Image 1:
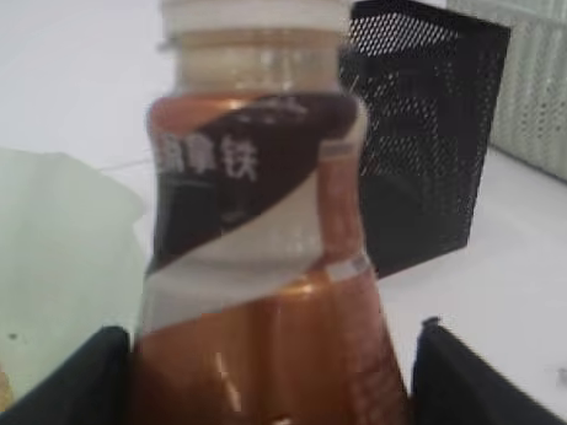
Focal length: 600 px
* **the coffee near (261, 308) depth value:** 8.7 cm
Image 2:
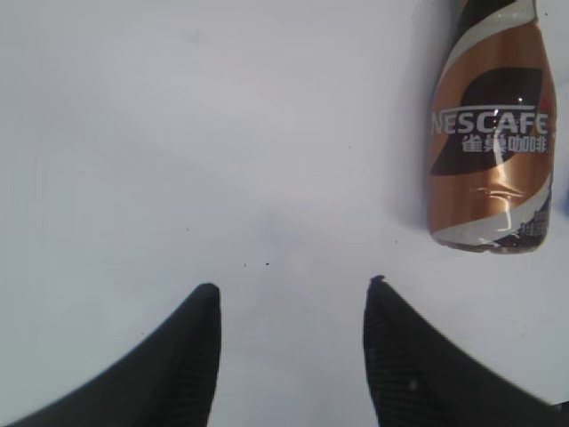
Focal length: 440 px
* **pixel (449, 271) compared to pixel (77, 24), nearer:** pixel (77, 24)
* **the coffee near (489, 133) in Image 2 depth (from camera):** 20.3 cm
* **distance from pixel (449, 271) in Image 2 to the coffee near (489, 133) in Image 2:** 9.8 cm
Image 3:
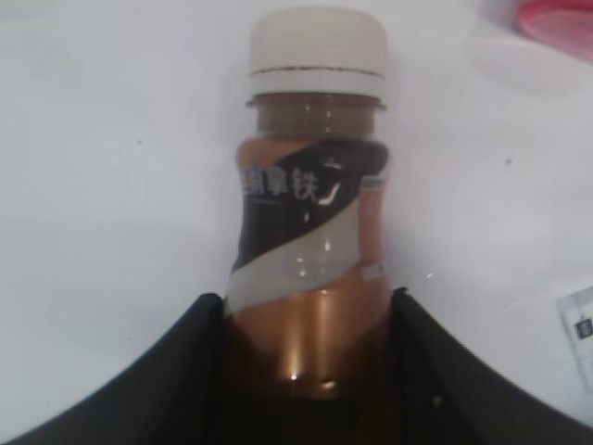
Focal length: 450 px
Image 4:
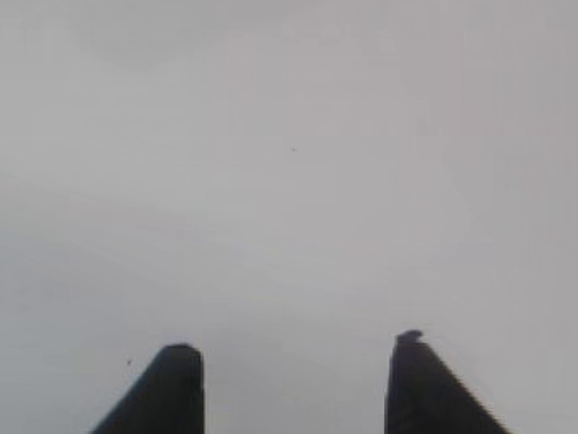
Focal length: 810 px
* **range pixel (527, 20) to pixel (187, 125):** 12.6 cm
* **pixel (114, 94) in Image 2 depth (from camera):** 23.3 cm
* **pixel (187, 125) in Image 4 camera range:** 26.6 cm
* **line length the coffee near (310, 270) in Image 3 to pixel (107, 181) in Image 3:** 7.8 cm
